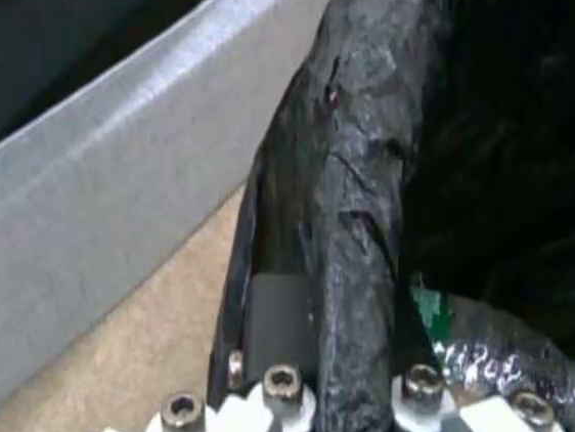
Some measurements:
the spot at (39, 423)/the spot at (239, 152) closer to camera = the spot at (39, 423)
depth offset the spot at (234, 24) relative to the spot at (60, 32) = 0.125 m
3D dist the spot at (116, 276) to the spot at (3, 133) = 0.165 m
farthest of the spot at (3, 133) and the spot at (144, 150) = the spot at (144, 150)
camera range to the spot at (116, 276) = 0.518 m
